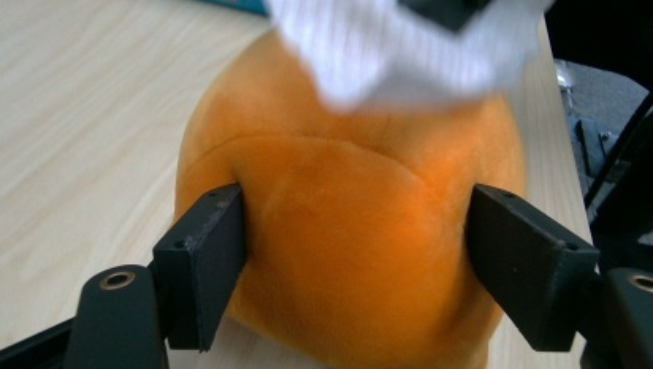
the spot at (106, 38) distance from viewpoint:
25.5 centimetres.
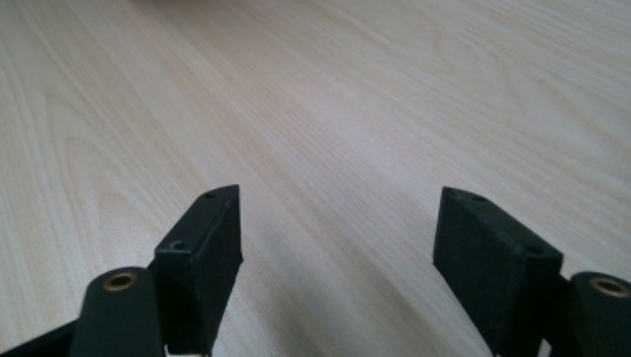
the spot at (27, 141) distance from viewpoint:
16.8 centimetres.
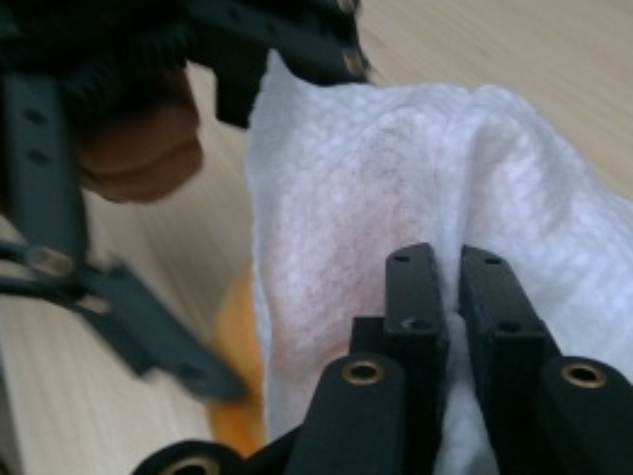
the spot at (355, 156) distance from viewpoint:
12.4 centimetres.
